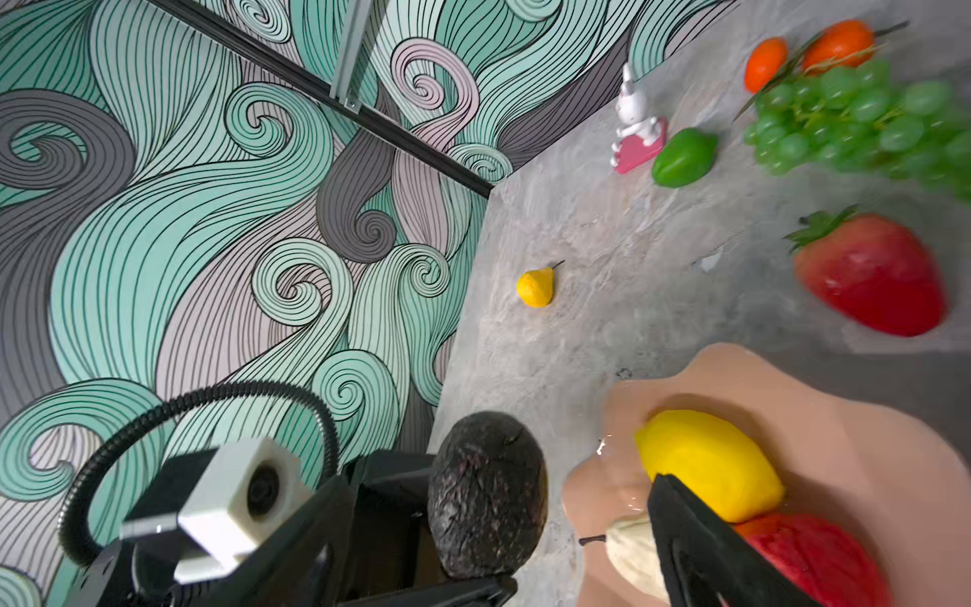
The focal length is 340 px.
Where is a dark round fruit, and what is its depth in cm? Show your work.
Pixel: (487, 485)
Opposite edges: (428, 495), (546, 495)
Size in pixels = 546 - 428 = 118 px
Actual size ≈ 4.9 cm
Distance from the camera = focal length · actual size / size in pixels = 340 · 4.9 / 118 = 14.1 cm
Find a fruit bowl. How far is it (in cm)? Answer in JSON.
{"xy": [871, 473], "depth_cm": 18.7}
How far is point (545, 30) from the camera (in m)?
0.522
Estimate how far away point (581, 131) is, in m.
0.606
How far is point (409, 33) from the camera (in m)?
0.580
